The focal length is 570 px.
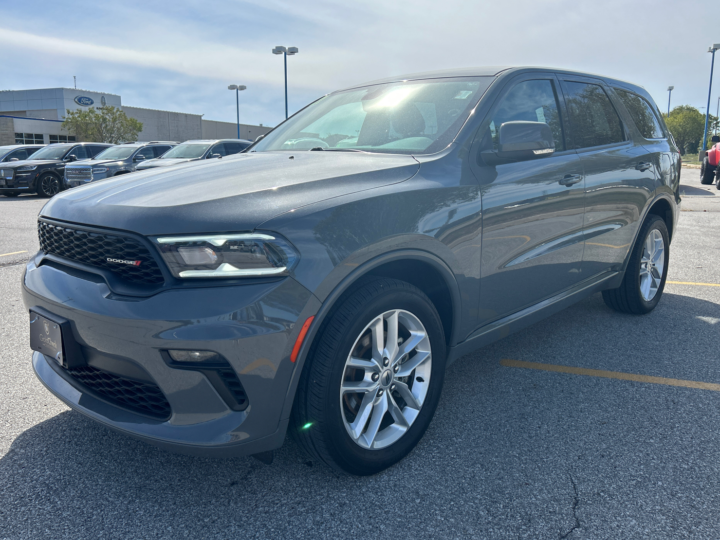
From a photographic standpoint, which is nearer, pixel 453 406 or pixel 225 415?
pixel 225 415

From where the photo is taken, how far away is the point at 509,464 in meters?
2.52

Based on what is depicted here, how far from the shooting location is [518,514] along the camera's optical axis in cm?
219

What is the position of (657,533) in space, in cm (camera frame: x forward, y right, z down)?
(208, 107, 95)

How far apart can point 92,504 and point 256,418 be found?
32.1 inches

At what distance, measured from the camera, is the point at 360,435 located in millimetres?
2374

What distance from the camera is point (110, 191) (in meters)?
2.43

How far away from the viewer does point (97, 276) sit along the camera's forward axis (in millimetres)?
2174

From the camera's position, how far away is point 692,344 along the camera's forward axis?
403 cm

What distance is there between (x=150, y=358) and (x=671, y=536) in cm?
194

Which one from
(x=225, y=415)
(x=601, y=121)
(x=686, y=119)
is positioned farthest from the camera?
(x=686, y=119)

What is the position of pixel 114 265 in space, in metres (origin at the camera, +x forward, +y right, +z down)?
(2.14, -0.92, -0.02)

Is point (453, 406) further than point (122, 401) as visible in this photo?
Yes

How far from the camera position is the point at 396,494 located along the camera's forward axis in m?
2.33

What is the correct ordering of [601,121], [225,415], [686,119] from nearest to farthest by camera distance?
[225,415] → [601,121] → [686,119]

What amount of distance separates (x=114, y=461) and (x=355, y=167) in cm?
168

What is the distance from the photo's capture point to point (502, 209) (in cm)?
285

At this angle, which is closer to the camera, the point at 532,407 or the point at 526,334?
the point at 532,407

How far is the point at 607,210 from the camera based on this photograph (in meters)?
3.79

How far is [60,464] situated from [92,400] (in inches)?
18.9

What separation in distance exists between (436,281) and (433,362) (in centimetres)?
38

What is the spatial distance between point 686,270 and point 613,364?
136 inches

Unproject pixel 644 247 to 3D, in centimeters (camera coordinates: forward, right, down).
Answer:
(448, 223, -17)
